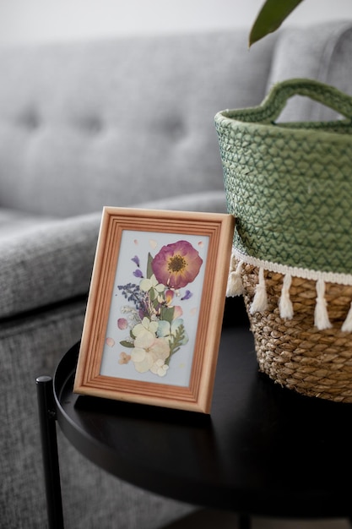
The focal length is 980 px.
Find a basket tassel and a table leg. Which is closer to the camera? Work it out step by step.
Basket tassel: at (321, 308), depth ≈ 90.1 cm
Table leg: at (50, 450), depth ≈ 101.1 cm
Depths: 90.1 < 101.1
Answer: basket tassel
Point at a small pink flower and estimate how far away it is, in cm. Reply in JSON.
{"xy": [176, 264], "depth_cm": 97.3}
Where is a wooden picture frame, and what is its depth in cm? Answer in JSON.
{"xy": [156, 307], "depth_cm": 97.1}
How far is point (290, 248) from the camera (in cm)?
90.8
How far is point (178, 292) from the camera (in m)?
0.968
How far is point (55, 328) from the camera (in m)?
1.286
